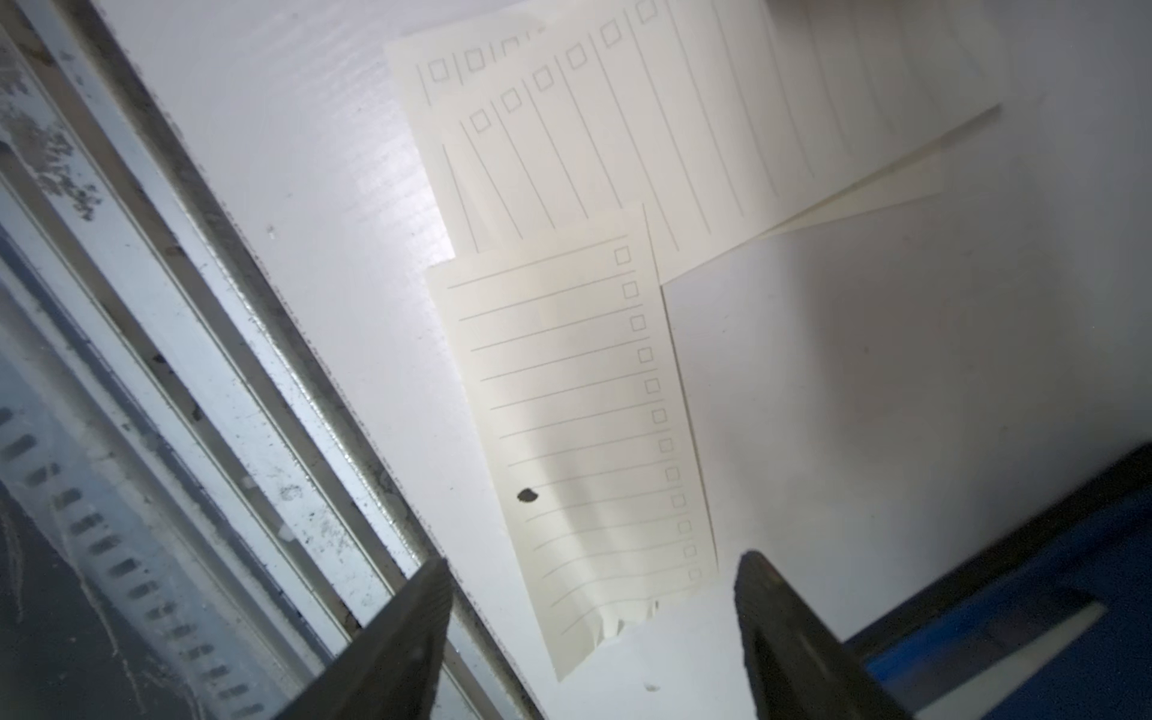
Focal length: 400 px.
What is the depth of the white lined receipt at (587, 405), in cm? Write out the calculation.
Actual span ≈ 13.7 cm
Opposite edges: (534, 239), (654, 611)
Apparent span = √((654 - 534)² + (611 - 239)²) = 391 px
Depth = focal length · actual span / apparent span = 400 · 13.7 / 391 = 14.0 cm
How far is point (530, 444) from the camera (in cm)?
14.1
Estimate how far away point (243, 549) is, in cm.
15.6
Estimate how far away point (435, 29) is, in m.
0.112
